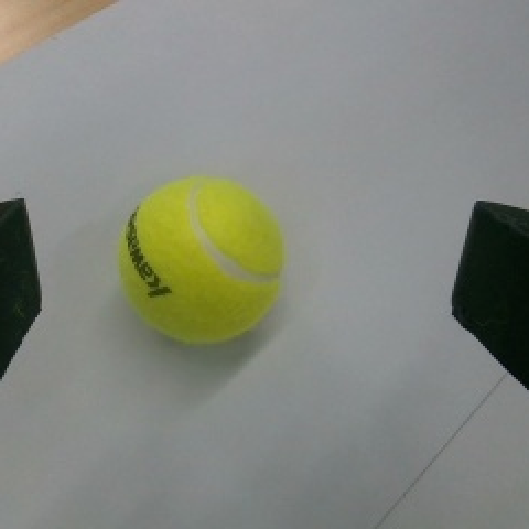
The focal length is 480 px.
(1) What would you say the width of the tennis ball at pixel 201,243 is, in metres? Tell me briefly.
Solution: Best guess: 0.06 metres.
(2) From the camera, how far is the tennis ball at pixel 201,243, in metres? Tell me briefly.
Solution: Maybe 0.17 metres.
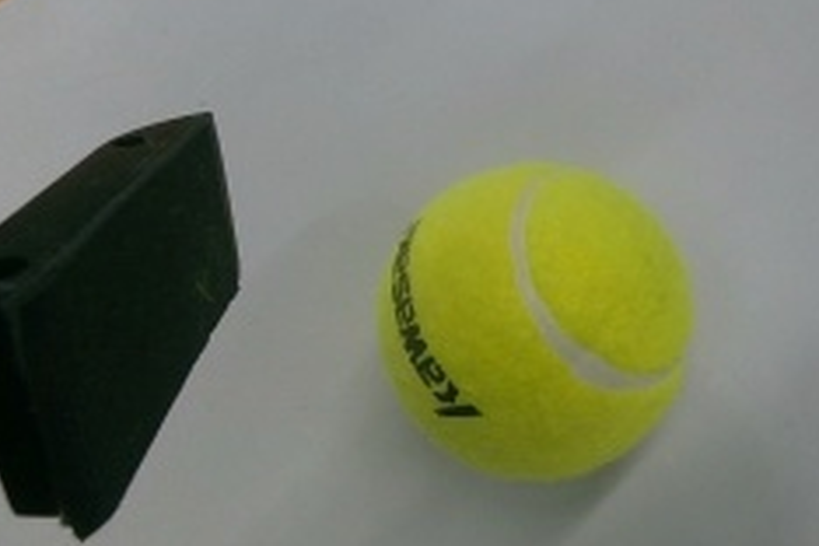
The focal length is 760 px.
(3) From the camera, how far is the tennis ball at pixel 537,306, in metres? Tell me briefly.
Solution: Maybe 0.13 metres.
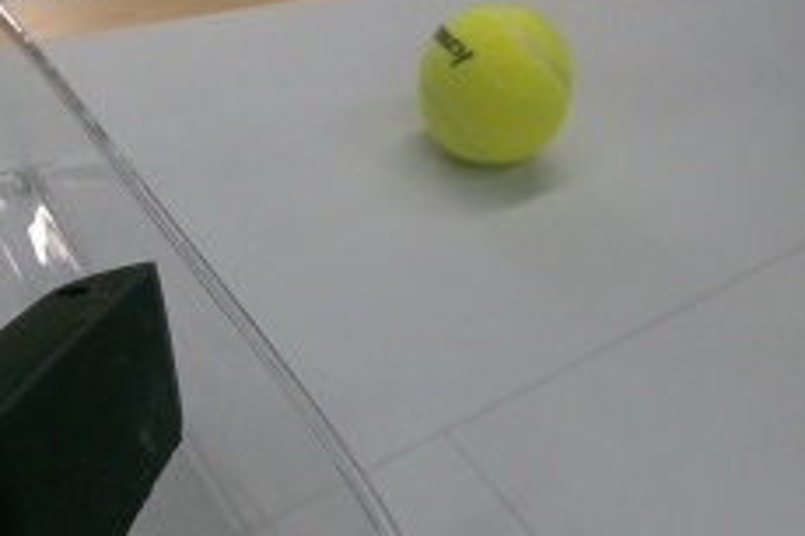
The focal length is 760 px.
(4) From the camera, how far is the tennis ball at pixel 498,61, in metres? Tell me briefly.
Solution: Maybe 0.30 metres.
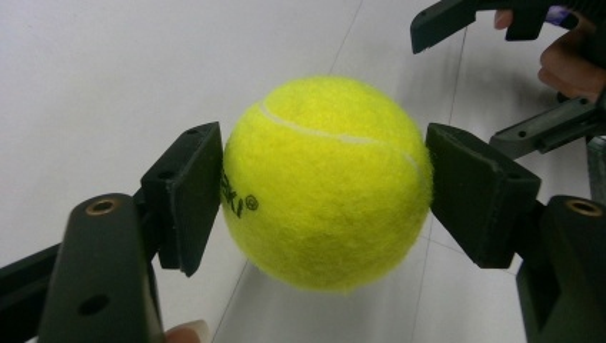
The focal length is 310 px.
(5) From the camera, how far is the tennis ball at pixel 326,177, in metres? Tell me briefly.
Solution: Maybe 0.07 metres.
